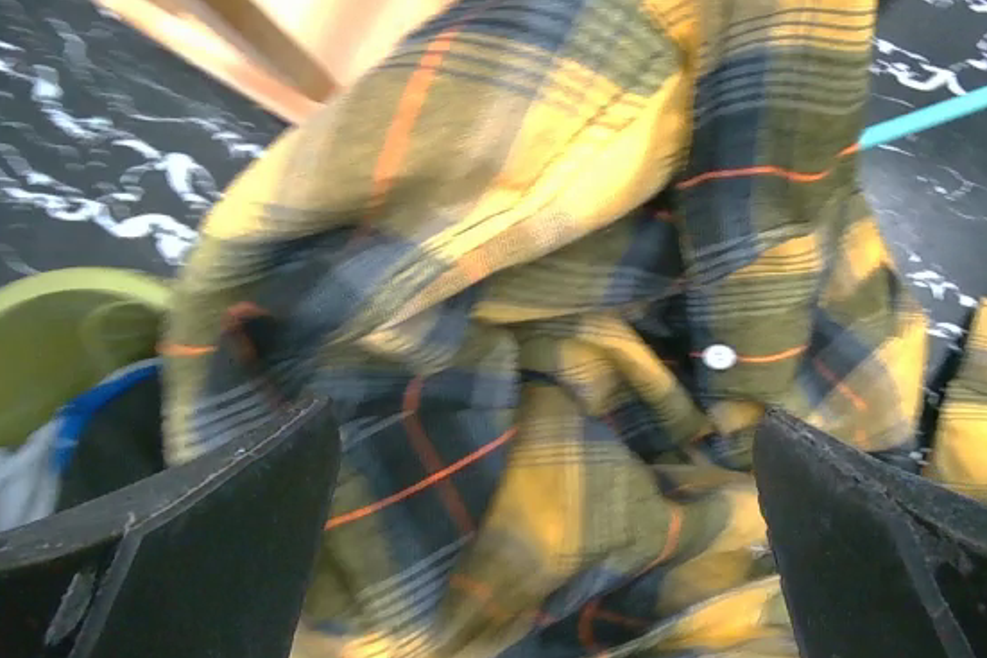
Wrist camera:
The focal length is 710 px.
Relative to the jaws, the side-to-side position of the cloth seen at (554,528) is 0.3 cm to the right.
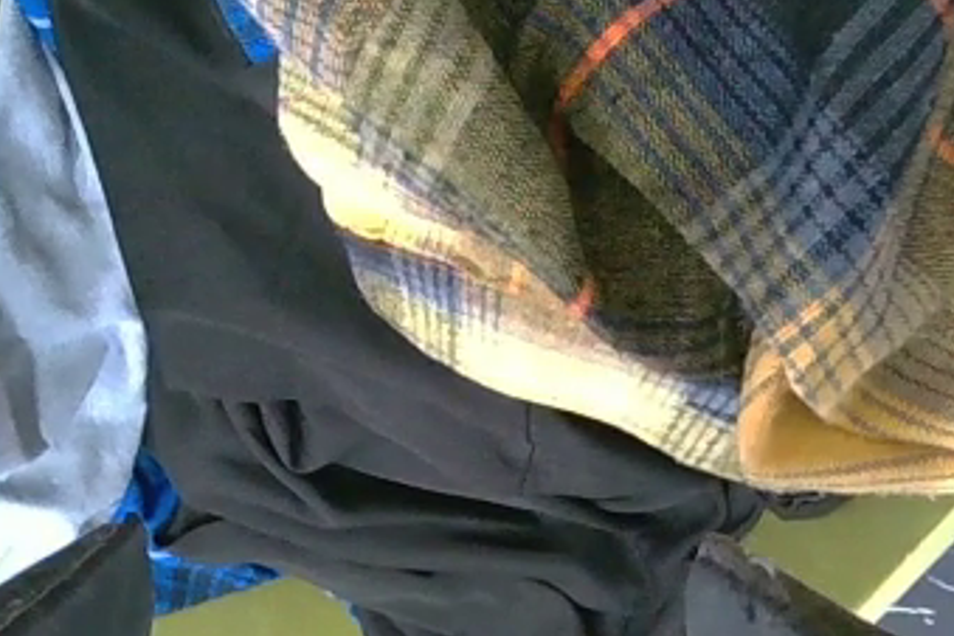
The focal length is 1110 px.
Relative to the jaws, the side-to-side position of the plaid cloth seen at (825,105) is 4.1 cm to the right.
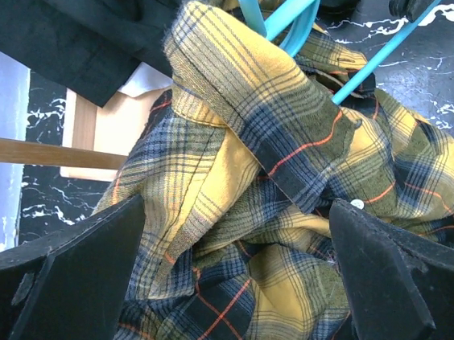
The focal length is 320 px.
Relative to the jaws, the side-to-side position of the cloth seen at (114,6) is 14.5 cm to the left.
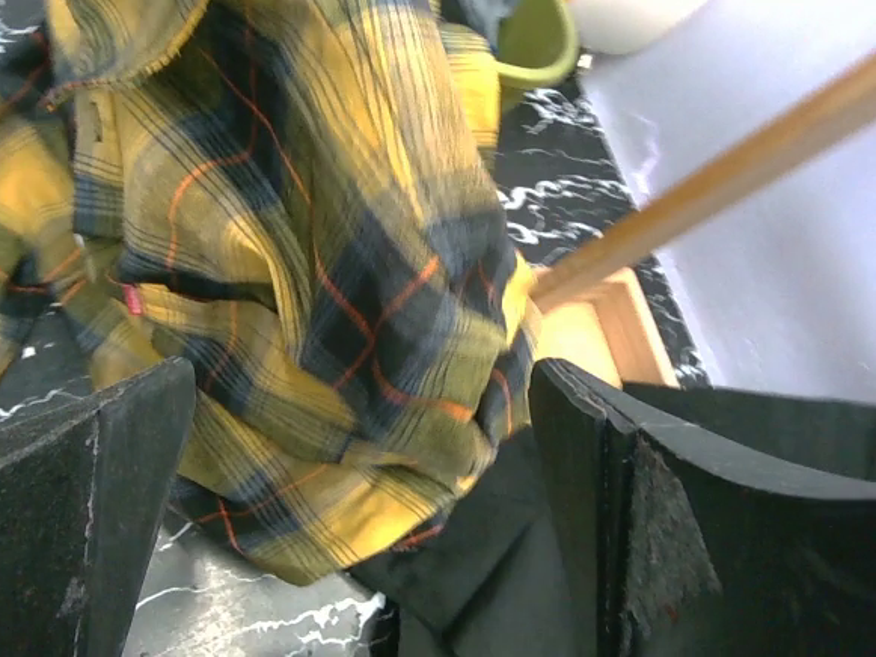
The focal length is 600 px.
Relative to the jaws, the side-to-side position of the plaid cloth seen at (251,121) is 3.8 cm to the left.
